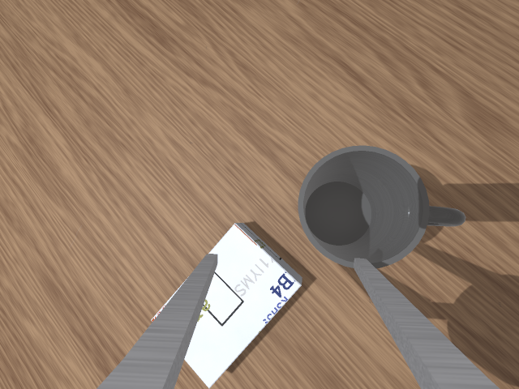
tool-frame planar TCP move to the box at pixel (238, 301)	left by 35 mm, down by 83 mm
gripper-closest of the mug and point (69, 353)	the mug
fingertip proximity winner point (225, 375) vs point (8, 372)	point (225, 375)
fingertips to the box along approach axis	69 mm
